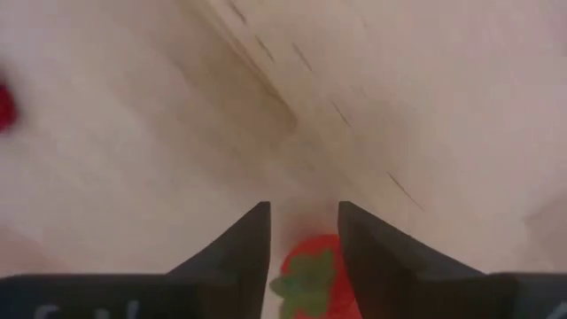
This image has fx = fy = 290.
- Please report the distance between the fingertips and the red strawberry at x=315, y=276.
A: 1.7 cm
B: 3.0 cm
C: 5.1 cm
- B
